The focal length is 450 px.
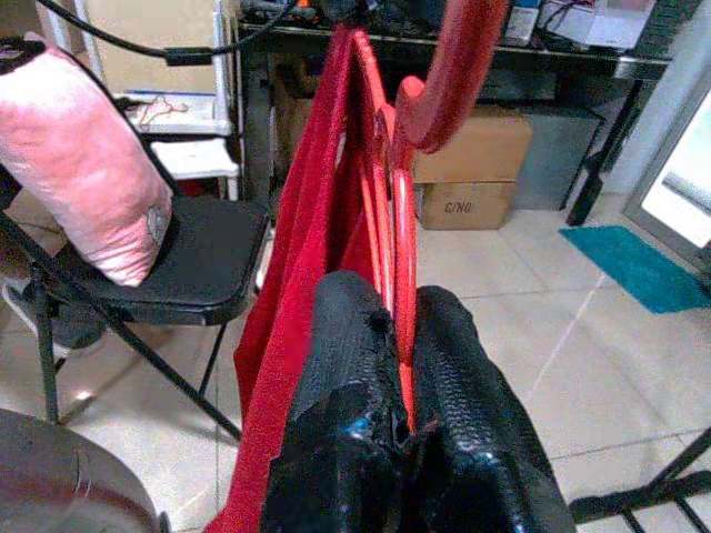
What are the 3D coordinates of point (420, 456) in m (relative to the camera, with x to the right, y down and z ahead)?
(0.009, 0.026, 0.060)

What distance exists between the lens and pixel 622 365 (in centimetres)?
122.5

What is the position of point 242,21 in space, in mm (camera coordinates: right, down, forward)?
(-304, -650, 1202)

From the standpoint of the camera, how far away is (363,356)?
6.6cm

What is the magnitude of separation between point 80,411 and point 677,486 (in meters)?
1.297

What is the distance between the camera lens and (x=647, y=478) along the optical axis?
97.1cm

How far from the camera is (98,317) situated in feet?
2.477

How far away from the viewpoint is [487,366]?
2.74 inches

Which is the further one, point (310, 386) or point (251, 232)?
point (251, 232)

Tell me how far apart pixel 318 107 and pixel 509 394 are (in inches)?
6.96

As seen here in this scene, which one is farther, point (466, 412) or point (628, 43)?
point (628, 43)

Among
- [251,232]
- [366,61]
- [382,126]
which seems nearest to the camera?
[382,126]

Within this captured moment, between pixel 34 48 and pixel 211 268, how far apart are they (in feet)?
1.515

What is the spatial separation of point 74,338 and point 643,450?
126.8 cm

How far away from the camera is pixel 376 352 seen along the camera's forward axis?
0.067 meters

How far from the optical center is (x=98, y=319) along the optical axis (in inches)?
29.85

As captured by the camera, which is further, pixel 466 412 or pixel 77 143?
pixel 77 143

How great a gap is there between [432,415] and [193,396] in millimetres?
916

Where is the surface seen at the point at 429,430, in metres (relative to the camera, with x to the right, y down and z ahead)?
(0.010, 0.023, 0.061)

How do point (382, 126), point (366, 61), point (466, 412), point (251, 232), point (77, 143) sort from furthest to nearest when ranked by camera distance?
point (251, 232) → point (77, 143) → point (366, 61) → point (382, 126) → point (466, 412)

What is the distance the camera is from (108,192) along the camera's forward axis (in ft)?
2.466

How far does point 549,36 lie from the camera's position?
149.5cm
